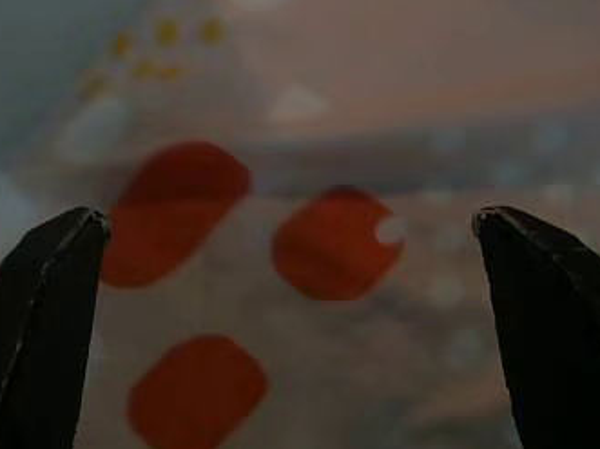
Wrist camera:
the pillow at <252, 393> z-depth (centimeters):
28.2
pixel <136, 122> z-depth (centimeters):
35.8
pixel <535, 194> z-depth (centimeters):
30.8
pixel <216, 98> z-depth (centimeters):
35.2
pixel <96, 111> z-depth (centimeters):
37.0
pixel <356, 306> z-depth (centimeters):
29.2
